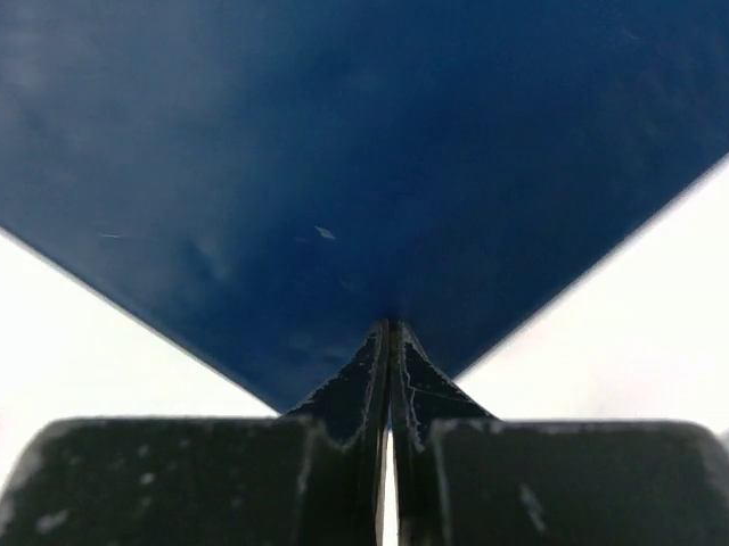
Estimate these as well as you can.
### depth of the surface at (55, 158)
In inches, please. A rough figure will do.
5 inches.

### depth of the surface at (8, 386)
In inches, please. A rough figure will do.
8 inches.

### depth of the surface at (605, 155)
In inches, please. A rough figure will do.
5 inches.

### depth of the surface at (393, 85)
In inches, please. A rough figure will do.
5 inches.

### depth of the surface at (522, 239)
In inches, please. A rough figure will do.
6 inches.

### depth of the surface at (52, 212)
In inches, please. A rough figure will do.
5 inches.

